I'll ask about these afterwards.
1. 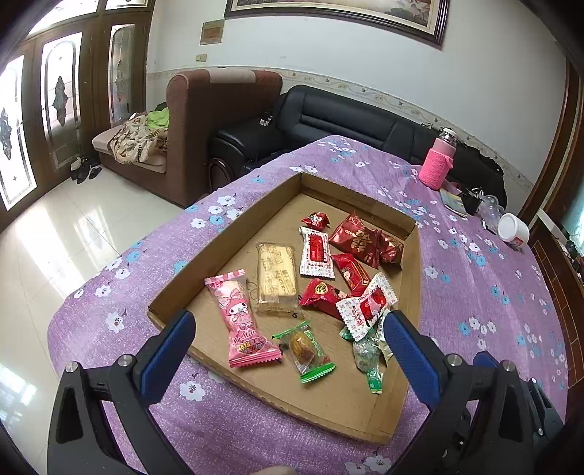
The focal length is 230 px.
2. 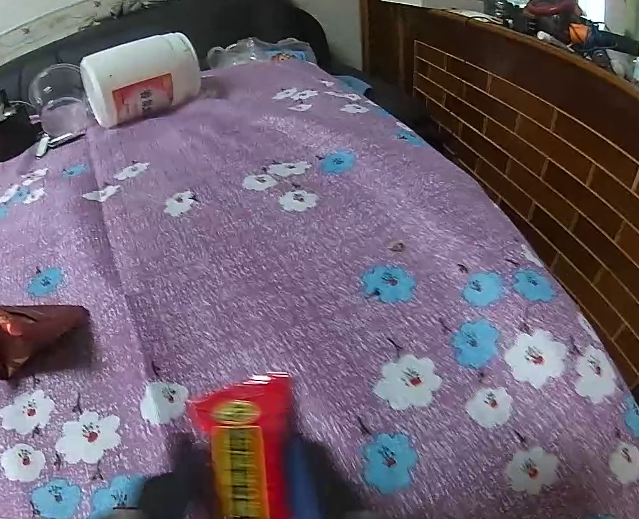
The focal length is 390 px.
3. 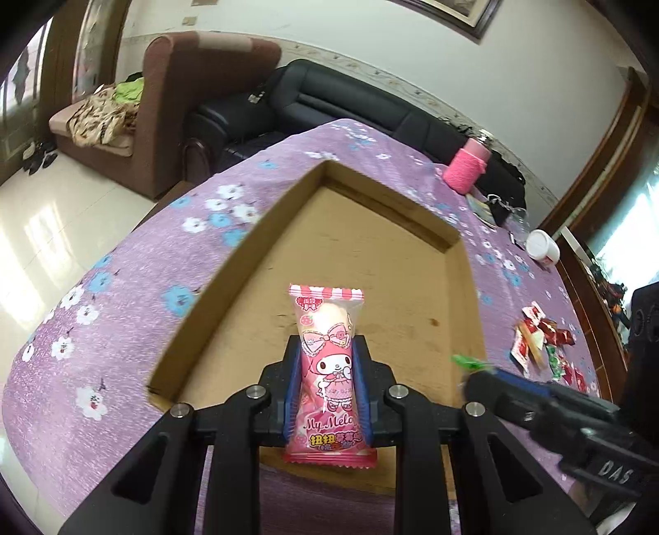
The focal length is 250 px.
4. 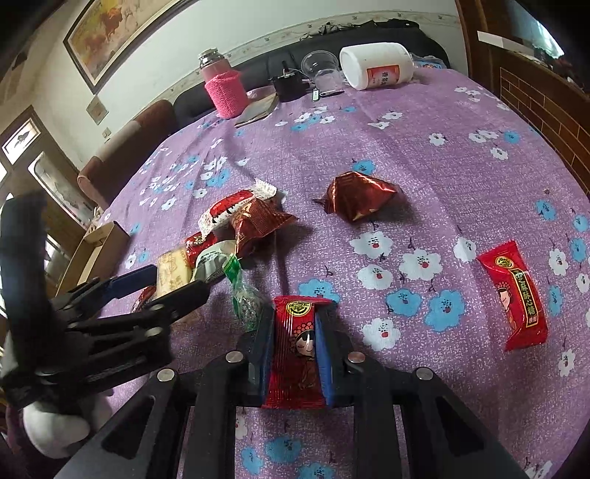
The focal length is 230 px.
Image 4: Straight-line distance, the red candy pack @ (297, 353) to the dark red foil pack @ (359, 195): 10.2 cm.
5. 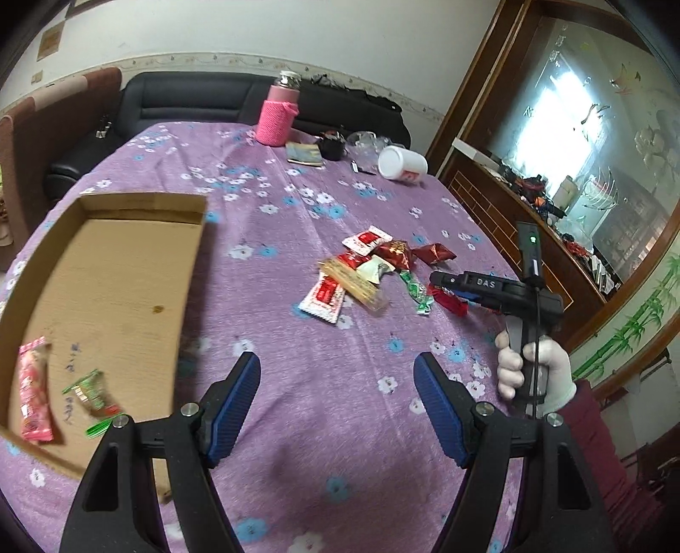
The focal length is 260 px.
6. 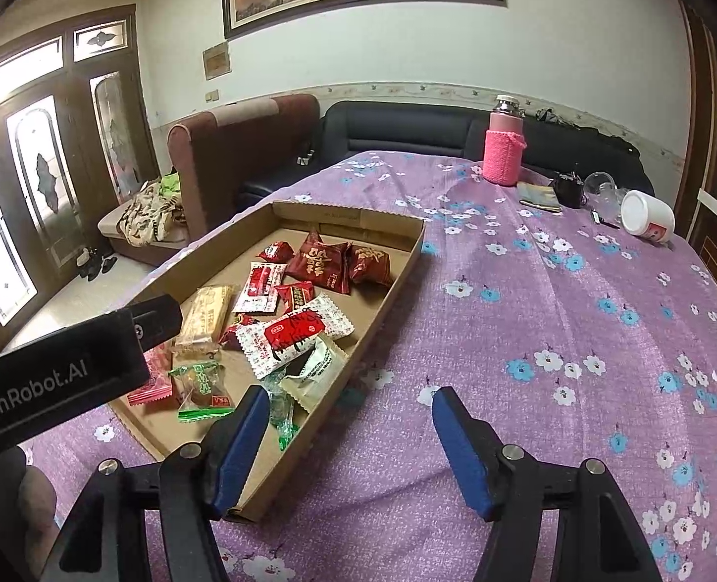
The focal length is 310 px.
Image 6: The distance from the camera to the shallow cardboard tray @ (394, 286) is 22.8 cm.
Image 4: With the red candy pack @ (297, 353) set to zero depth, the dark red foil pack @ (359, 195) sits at 3.4 cm.
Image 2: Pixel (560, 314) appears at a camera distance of 14.5 cm.
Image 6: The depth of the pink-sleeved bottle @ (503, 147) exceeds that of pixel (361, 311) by 23.2 cm.
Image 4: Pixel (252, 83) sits 107.2 cm from the camera.
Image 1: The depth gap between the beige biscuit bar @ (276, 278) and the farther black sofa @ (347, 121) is 110.5 cm.
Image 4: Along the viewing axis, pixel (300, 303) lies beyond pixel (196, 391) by 5.5 cm.
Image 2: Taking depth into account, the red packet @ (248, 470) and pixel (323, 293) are 8.6 cm apart.
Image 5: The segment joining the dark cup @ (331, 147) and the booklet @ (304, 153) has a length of 7.0 cm.
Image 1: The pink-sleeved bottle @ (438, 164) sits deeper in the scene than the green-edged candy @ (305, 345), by 33.3 cm.
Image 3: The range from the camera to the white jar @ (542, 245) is 49.6 cm.
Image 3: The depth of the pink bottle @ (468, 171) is 51.6 cm.
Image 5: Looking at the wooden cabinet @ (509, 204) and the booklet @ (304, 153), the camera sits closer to the booklet.
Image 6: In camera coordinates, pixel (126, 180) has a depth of 226.5 cm.
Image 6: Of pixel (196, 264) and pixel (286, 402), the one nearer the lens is pixel (286, 402).
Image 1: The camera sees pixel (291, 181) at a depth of 32.7 cm.
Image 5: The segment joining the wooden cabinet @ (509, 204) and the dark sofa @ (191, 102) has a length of 169.0 cm.
